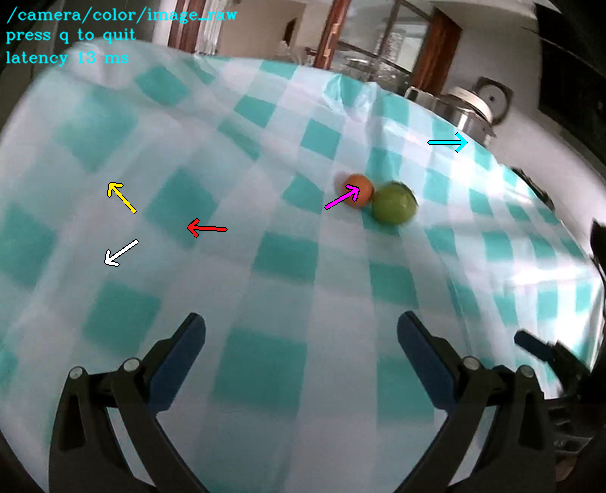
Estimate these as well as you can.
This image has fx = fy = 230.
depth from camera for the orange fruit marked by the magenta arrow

Around 29.2 cm.

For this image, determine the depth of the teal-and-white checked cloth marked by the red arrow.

Around 19.5 cm.

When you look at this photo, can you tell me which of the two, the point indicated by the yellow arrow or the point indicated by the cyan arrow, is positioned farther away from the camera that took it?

The point indicated by the cyan arrow.

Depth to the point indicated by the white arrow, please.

Around 13.9 cm.

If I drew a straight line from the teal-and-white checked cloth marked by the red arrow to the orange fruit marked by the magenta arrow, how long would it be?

Around 20.8 cm.

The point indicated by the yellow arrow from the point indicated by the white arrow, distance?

Around 6.2 cm.

